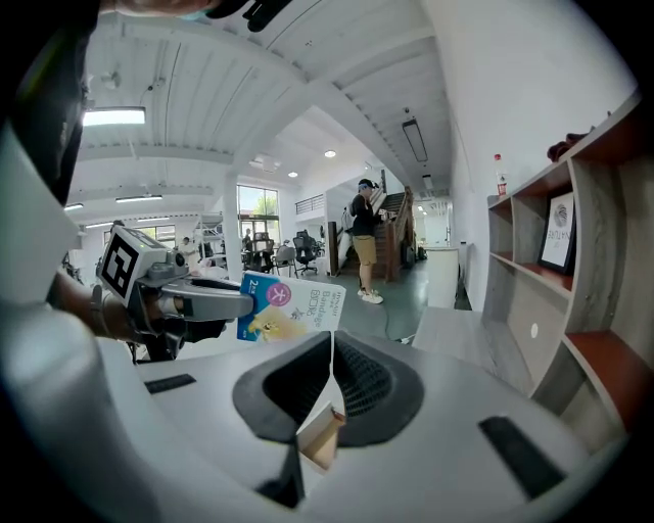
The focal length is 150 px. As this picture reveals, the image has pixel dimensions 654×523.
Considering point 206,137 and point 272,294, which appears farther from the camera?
point 206,137

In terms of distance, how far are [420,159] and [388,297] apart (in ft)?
8.40

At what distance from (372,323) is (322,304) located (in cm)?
160.3

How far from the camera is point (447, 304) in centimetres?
138.0

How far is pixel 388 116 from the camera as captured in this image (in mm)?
1767

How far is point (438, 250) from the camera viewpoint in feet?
4.50

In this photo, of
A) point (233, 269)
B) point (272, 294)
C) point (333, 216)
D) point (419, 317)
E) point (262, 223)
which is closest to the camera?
point (272, 294)

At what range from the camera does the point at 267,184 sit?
4.74 m

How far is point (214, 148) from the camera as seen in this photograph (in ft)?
6.50

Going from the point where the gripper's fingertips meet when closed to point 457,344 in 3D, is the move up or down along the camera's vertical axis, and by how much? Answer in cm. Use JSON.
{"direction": "down", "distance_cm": 30.9}

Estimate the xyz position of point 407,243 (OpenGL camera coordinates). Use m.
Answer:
(2.121, 0.353, -4.086)

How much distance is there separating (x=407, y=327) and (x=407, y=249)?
2.98m

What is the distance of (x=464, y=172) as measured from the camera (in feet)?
4.86

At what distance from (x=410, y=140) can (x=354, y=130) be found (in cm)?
85.0

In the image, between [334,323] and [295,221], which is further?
[295,221]

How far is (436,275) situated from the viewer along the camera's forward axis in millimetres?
1418

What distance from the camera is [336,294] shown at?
196 mm

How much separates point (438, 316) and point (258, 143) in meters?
3.03

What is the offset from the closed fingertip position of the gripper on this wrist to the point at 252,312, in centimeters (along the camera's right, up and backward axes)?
(-8.8, -1.5, -6.3)

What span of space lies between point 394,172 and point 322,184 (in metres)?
2.31

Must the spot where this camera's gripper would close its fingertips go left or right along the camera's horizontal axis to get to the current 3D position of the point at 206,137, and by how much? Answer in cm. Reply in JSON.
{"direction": "left", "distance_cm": 192.1}

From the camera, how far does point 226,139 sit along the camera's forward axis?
1.85 meters

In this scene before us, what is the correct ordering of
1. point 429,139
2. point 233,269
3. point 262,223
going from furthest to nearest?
point 262,223, point 233,269, point 429,139

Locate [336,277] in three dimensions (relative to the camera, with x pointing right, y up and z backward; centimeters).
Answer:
(12.3, -50.2, -364.2)

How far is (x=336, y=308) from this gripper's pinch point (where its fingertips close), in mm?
91

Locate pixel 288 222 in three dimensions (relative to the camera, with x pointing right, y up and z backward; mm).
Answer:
(-1468, 1169, -5139)
